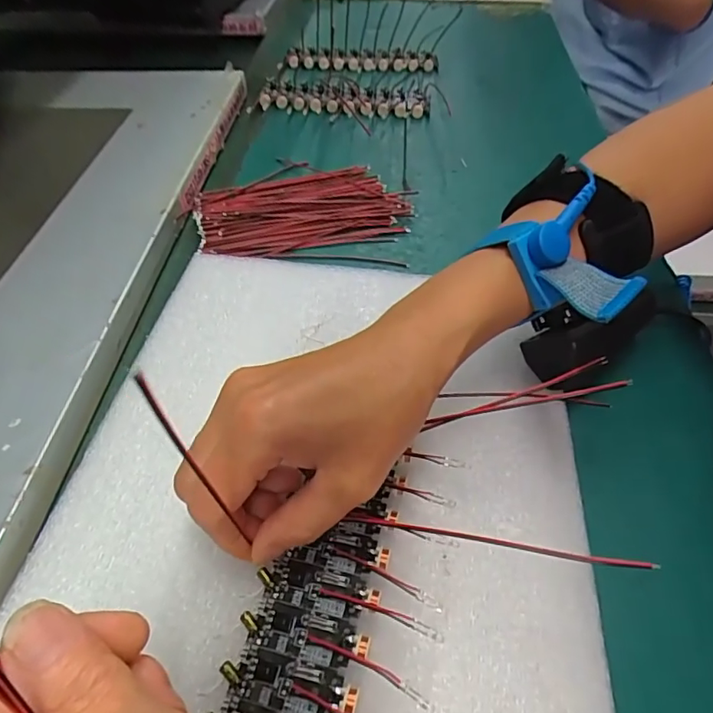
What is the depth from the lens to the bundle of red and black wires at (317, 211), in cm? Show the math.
Edge pixels: (199, 235), (410, 203)
Real size parallel to the image plane: about 15.6 cm
Size in pixels = sqrt((410 - 199)^2 + (235 - 203)^2) = 213 px
Focal length: about 520 px
Depth = focal length * real size / size in pixels = 520 * 15.6 / 213 = 38.1 cm
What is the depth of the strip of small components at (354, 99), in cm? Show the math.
Edge pixels: (260, 92), (430, 105)
Real size parallel to the image plane: about 15.9 cm
Size in pixels = sqrt((430 - 260)^2 + (105 - 92)^2) = 170 px
Depth = focal length * real size / size in pixels = 520 * 15.9 / 170 = 48.6 cm
